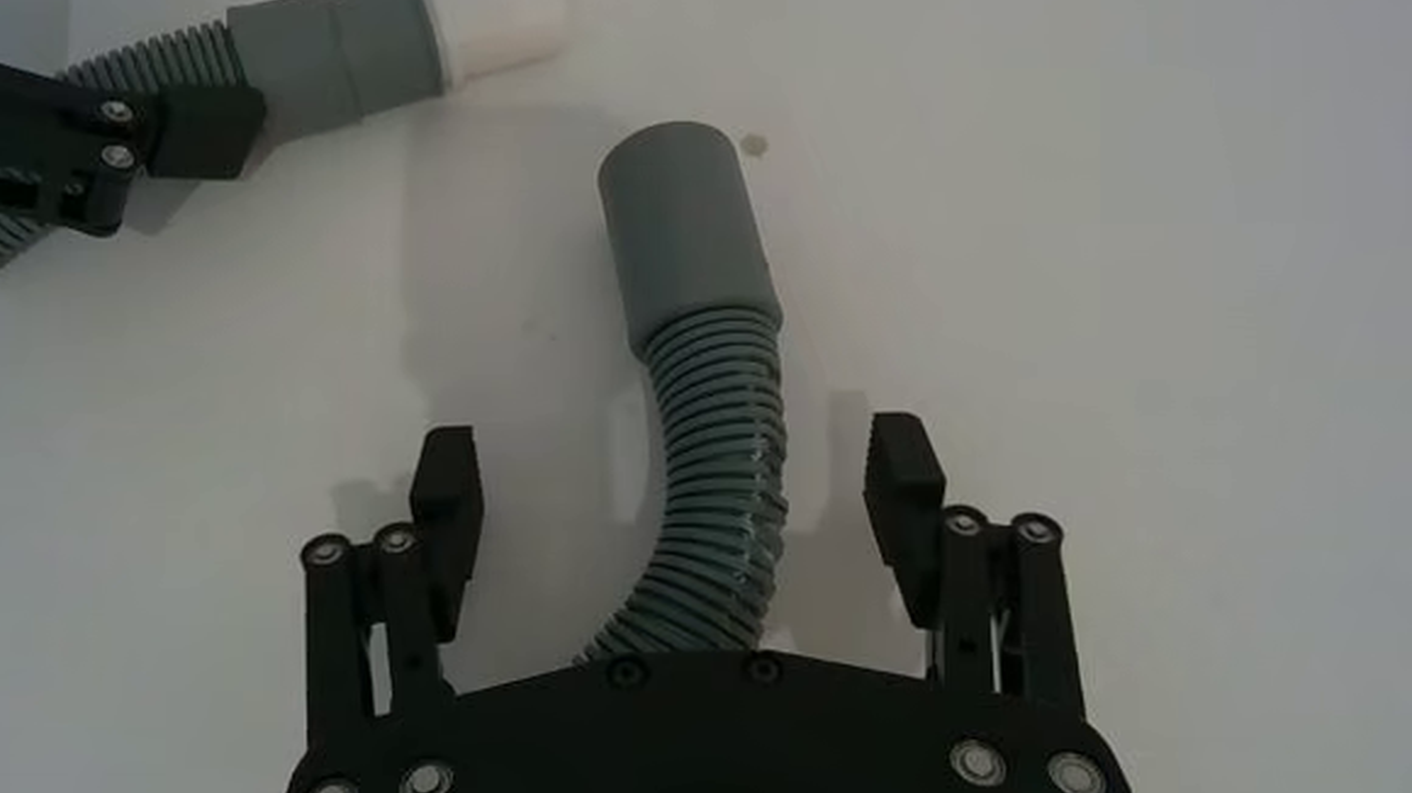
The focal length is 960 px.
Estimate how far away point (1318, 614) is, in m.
0.146
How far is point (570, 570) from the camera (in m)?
0.151
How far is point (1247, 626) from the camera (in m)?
0.145
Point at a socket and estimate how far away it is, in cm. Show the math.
Location: (680, 195)
Edge pixels: (612, 245), (753, 215)
Apparent size = √((753 − 612)² + (245 − 215)²) = 144 px
Real size ≈ 2.2 cm
Distance = focal length × real size ÷ apparent size = 960 × 2.2 ÷ 144 = 14.7 cm
